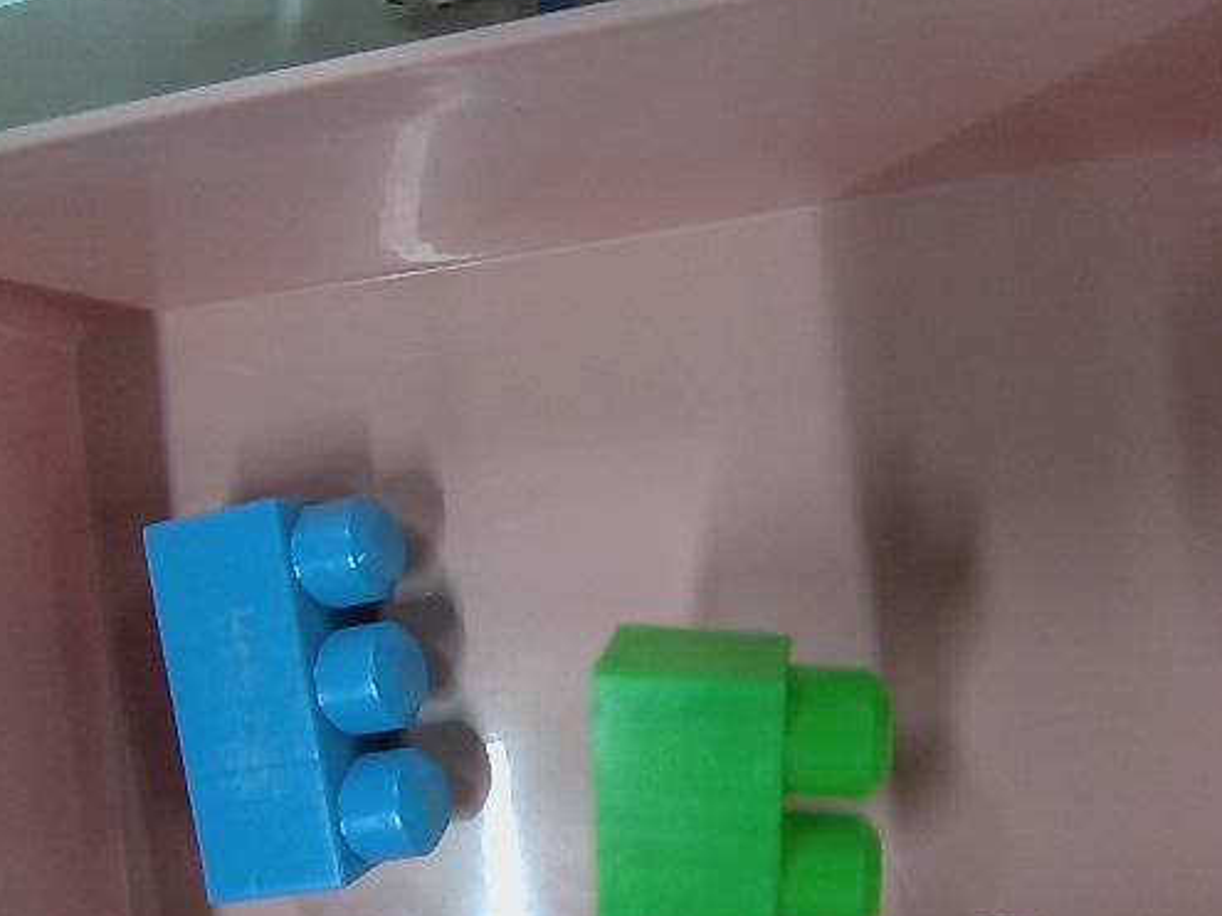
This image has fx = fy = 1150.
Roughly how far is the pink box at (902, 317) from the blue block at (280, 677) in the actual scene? 0.172 meters
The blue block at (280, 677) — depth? 0.276 meters
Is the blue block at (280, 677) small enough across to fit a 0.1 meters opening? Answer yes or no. yes
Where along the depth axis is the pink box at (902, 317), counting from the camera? 0.272 meters
